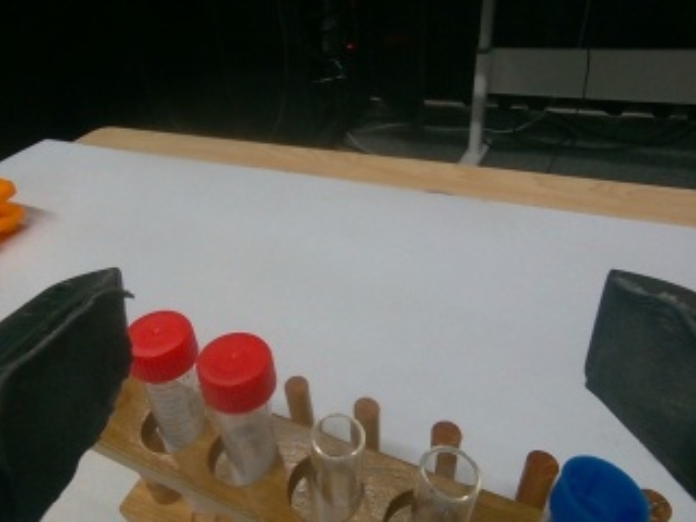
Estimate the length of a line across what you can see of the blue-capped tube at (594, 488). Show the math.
Actual span ≈ 1.8 cm
Edge pixels: (551, 488), (640, 488)
Apparent span = 640 - 551 = 89 px
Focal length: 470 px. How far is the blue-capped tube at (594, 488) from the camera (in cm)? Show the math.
Depth = focal length * actual span / apparent span = 470 * 1.8 / 89 = 9.5 cm
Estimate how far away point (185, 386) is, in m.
0.145
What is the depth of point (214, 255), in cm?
39.3
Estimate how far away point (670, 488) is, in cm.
21.0
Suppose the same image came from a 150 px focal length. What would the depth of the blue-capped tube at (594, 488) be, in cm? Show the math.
Depth = focal length * actual span / apparent span = 150 * 1.8 / 89 = 3.0 cm
